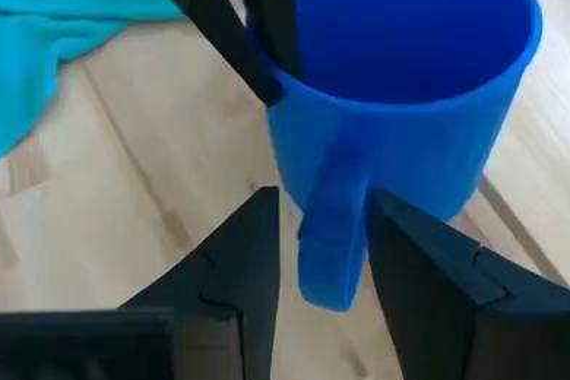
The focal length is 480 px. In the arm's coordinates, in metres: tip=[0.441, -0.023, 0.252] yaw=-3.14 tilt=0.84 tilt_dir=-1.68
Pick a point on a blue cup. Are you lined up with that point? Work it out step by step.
Blue cup: pixel (418, 12)
Going straight down, the gripper lands at: (328, 215)
Error right in the picture ≈ 0.040 m
Error up in the picture ≈ 0.084 m
Picture right, in the arm's axes = (cos(yaw), sin(yaw)) = (cos(-3.14), sin(-3.14)) = (-1.000, -0.002)
Picture up, in the arm's axes = (-sin(yaw), cos(yaw)) = (0.002, -1.000)
Move = error right · picture right + error up · picture up = 0.040 · (-1.000, -0.002) + 0.084 · (0.002, -1.000) = (-0.040, -0.084) m
Goal = tip + move = (0.441, -0.023) + (-0.040, -0.084) = (0.401, -0.107) m
Distance to move = √((-0.040)² + (-0.084)²) = 0.093 m
Lined up (within 0.02 m)? 0.093 ≥ 0.02, so no
